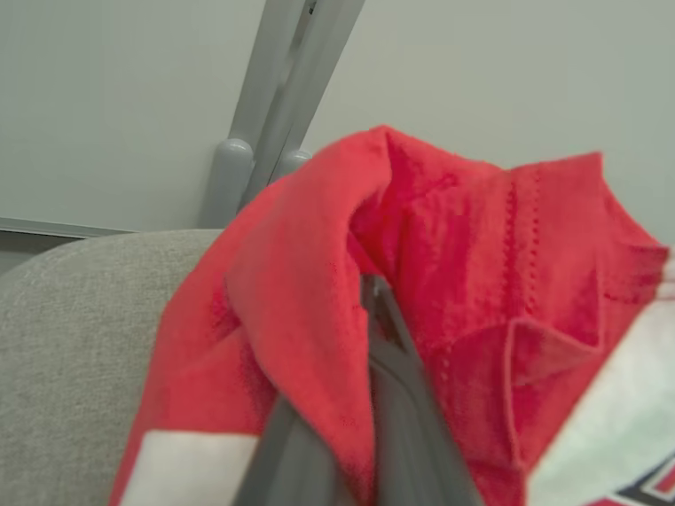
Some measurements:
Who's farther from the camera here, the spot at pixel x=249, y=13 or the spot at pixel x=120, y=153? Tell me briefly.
Probably the spot at pixel x=120, y=153.
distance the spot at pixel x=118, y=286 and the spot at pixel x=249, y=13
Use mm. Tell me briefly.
It's about 287 millimeters.
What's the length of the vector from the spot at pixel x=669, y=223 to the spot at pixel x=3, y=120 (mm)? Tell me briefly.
Roughly 988 millimeters.
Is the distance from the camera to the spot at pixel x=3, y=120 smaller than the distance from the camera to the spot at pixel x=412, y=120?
Yes
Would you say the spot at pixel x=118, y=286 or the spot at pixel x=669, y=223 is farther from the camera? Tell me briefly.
The spot at pixel x=669, y=223 is more distant.
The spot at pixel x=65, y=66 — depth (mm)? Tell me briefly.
Approximately 359 millimeters.
